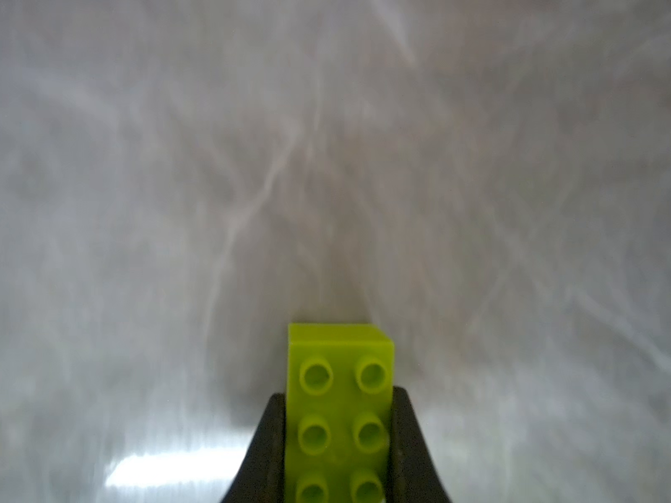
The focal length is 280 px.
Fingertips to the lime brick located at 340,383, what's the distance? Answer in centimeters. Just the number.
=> 2.3
